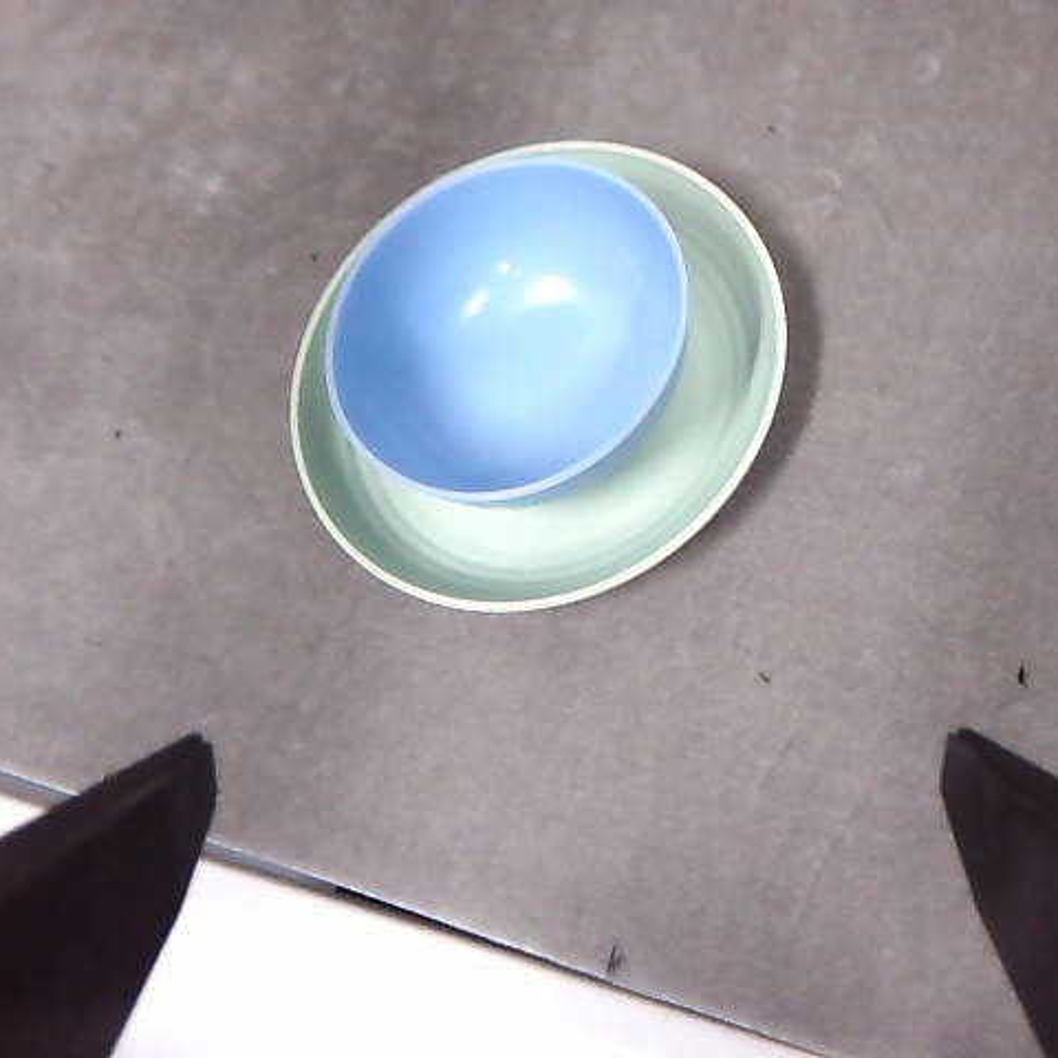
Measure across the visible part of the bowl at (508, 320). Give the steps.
Real span ≈ 13.4 cm
Edges: (375, 460), (640, 195)
Span in pixels = √((640 - 375)² + (460 - 195)²) = 375 px
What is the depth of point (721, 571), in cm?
36.2
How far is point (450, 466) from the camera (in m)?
0.381
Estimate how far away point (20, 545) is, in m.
0.454
